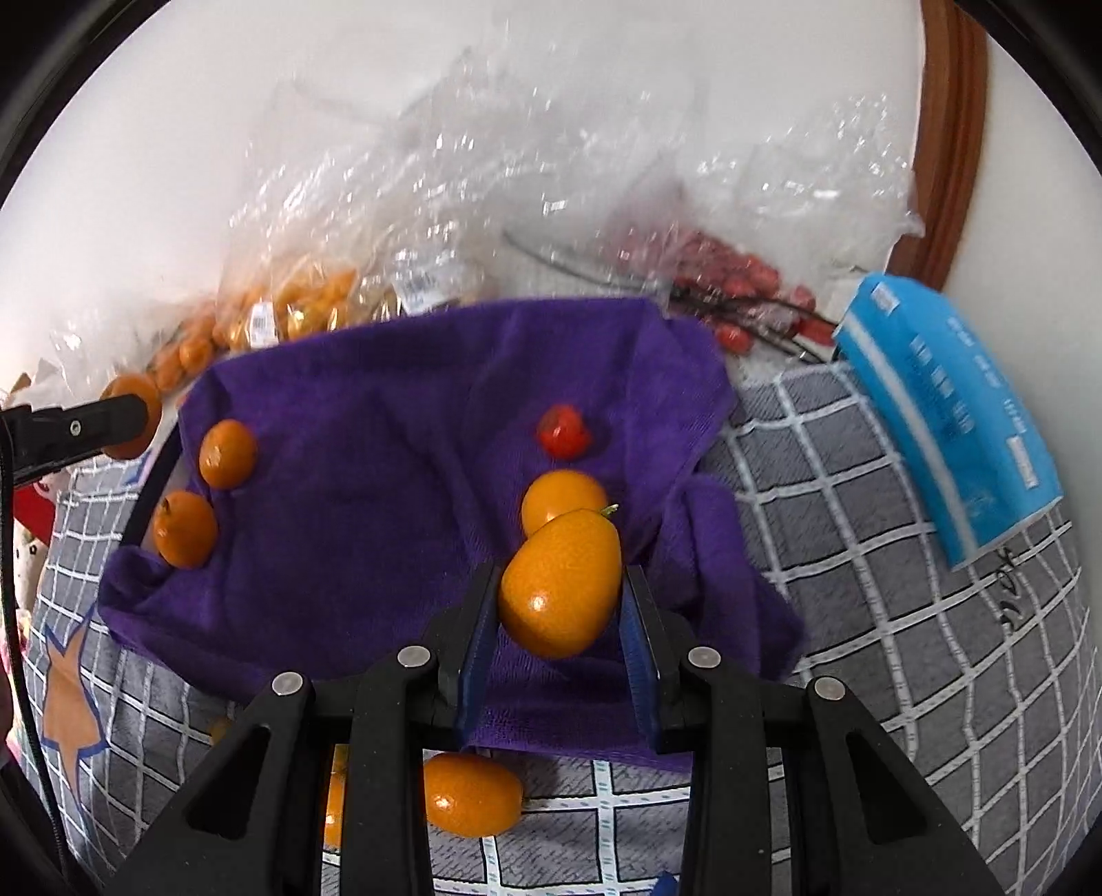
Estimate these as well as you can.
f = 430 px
Query: 4.9 centimetres: is the small red tomato at (564,437) wider than that? True or false?
Result: false
Query: I want to know how far the small red tomato at (564,437) is from the camera. Measure in cm. Leave out the unit.
Result: 18.2
